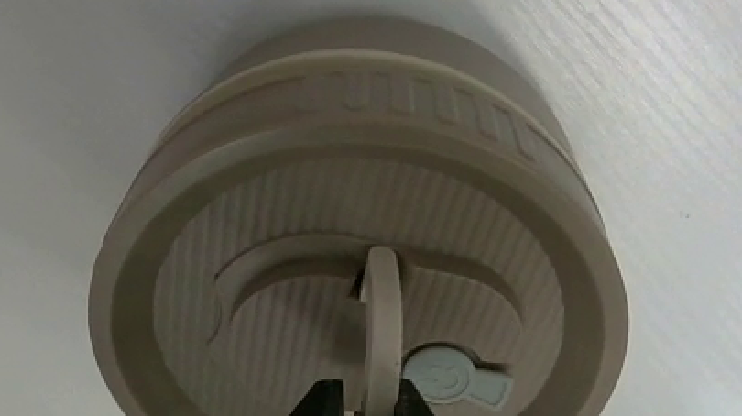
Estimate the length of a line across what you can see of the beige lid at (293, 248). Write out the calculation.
True size: about 10.1 cm
Edge pixels: (104, 246), (611, 252)
Size in the image = sqrt((611 - 104)^2 + (252 - 246)^2) = 507 px
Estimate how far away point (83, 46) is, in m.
0.19
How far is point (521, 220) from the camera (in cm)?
14.1
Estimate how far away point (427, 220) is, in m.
0.14
